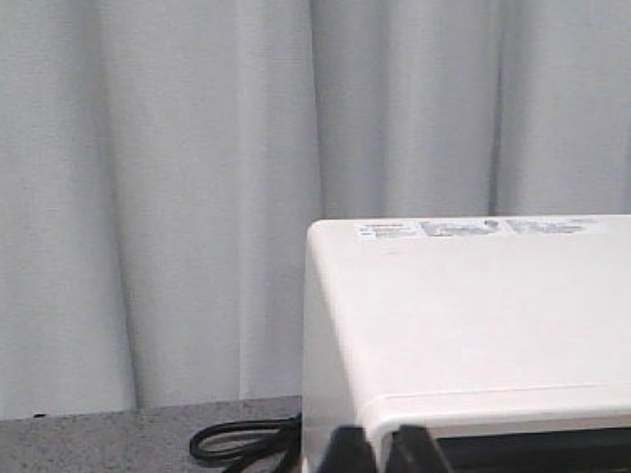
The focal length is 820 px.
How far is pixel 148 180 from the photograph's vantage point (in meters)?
0.59

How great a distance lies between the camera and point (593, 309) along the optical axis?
365mm

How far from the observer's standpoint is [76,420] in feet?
2.09

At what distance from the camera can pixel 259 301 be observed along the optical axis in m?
0.63

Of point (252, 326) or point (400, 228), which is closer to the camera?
point (400, 228)

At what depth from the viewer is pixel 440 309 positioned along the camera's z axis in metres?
0.36

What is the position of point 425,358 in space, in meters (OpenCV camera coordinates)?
(0.043, 0.048, 0.323)

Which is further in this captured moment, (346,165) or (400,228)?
(346,165)

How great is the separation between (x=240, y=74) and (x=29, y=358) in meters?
0.26

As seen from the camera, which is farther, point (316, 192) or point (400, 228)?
point (316, 192)

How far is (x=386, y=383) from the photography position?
305mm

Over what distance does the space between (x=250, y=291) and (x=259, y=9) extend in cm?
20.4

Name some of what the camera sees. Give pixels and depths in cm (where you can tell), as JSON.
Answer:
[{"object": "black cord", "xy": [249, 455]}, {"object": "oven", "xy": [599, 311], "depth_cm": 36.4}]

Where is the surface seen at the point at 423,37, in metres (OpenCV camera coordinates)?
(0.076, -0.139, 0.578)

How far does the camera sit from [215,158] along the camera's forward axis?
1.935ft

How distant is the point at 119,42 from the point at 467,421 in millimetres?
377

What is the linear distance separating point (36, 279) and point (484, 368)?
38.2 centimetres

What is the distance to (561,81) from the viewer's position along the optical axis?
1.976 ft
